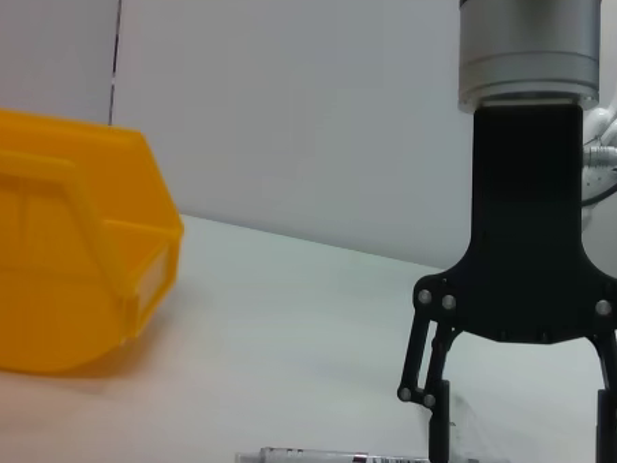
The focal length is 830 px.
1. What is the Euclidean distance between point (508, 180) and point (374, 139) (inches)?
About 20.3 in.
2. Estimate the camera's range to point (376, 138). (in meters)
About 0.807 m.
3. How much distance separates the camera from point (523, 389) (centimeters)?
About 53.5 cm.
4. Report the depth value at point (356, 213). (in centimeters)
About 82.7 cm.
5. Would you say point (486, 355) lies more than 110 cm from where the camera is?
No.
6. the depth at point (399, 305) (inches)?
About 26.3 in.
